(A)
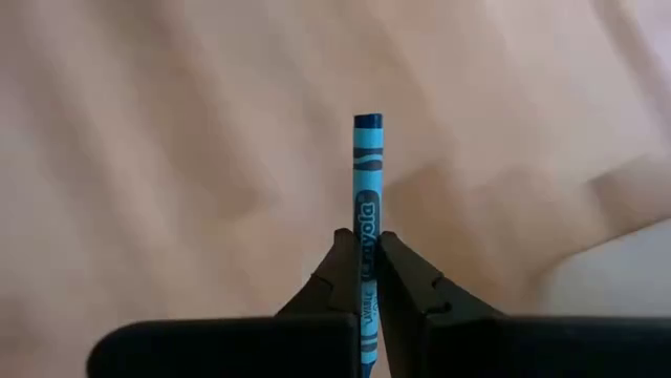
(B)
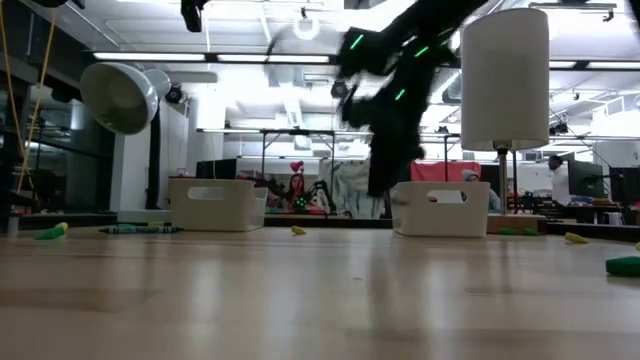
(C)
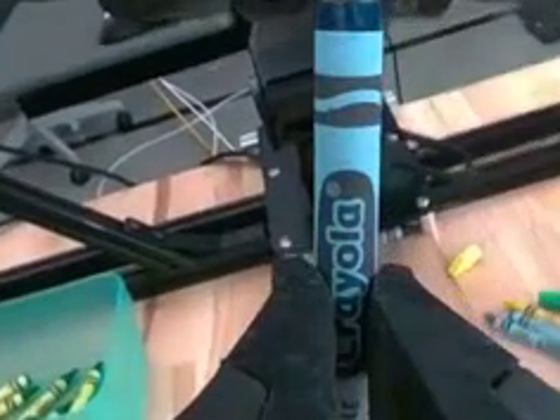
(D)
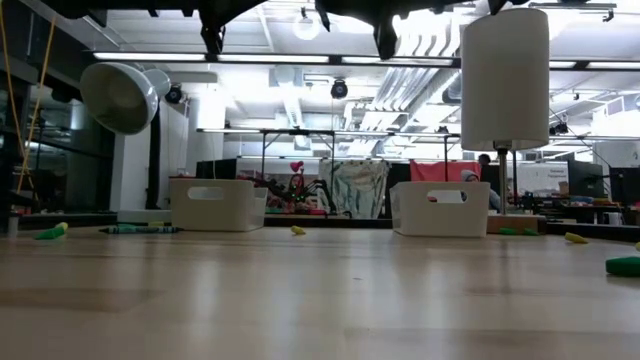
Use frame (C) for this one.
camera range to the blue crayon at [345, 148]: 0.098 m.
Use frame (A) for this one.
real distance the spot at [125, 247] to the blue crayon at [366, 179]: 0.137 m.
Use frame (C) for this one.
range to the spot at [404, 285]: 0.098 m.
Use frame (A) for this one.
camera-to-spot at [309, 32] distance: 0.161 m.
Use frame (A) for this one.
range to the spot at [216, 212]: 0.165 m.
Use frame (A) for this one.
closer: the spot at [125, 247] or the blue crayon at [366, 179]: The blue crayon at [366, 179].
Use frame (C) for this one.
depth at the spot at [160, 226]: 0.651 m.
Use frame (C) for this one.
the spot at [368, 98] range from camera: 0.098 m.
